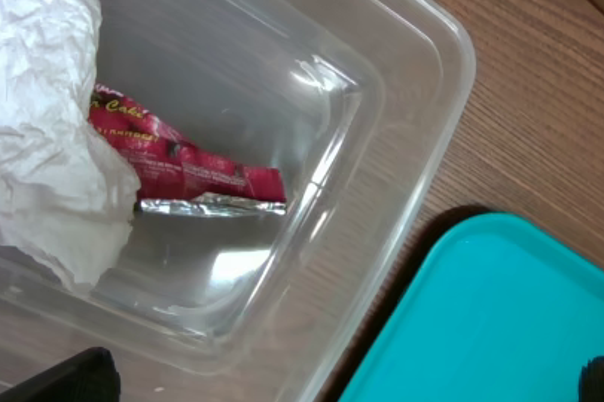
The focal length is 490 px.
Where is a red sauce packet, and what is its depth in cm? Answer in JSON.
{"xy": [195, 185], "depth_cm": 21.8}
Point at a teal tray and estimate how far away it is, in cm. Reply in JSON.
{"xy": [460, 396], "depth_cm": 31.0}
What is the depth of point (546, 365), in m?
0.326
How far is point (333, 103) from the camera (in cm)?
26.6
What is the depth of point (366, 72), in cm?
26.8
